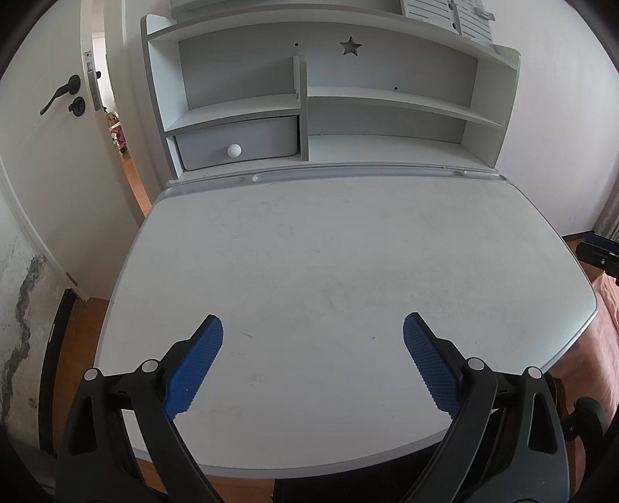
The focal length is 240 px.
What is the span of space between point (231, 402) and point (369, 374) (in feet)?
0.37

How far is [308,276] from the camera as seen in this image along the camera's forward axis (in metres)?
0.24

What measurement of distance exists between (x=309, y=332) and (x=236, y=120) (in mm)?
346

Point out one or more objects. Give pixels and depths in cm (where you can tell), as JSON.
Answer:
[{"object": "star cut-out", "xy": [350, 47]}, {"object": "round white knob", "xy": [234, 150], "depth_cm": 38.1}, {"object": "open door", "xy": [50, 155]}, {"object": "counter", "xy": [329, 252], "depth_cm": 26.5}]

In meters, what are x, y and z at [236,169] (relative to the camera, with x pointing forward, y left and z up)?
(0.398, 0.135, 0.149)

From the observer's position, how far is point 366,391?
163mm

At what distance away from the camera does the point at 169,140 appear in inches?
13.43

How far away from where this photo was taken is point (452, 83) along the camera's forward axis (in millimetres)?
416

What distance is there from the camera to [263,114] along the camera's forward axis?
343 millimetres

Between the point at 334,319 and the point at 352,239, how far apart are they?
0.11m

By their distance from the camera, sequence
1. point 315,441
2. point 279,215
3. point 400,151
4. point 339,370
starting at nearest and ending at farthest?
point 315,441 → point 339,370 → point 279,215 → point 400,151

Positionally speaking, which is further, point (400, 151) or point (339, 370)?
point (400, 151)

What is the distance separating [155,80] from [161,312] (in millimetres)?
368

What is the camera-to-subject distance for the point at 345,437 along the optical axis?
13.8 cm

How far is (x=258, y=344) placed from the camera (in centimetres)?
19.2

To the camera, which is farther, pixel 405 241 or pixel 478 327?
pixel 405 241

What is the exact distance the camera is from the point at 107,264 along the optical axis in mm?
505

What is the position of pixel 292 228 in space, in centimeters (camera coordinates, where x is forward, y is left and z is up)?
(29.1, 2.3, 2.8)
